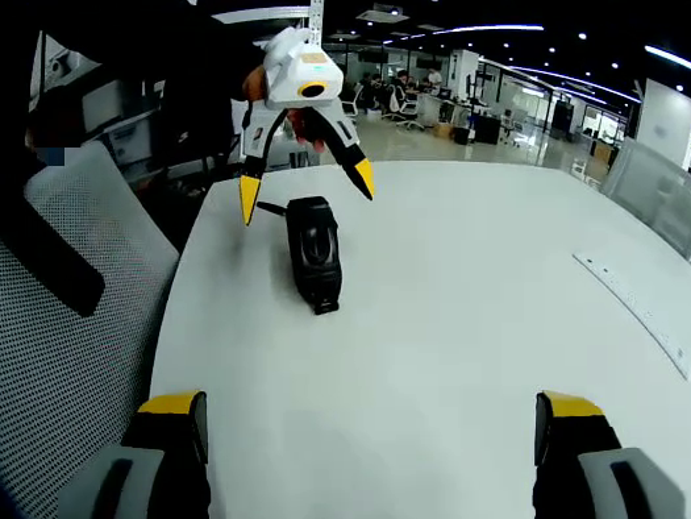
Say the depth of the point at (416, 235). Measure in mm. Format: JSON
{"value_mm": 381}
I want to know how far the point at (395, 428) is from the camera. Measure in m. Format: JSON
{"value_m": 0.172}
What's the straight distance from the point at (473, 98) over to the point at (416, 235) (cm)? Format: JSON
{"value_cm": 510.3}
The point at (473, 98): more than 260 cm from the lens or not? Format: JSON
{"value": true}
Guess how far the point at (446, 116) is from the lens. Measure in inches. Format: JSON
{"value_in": 167.3}
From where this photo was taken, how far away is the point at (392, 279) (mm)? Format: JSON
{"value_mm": 305}
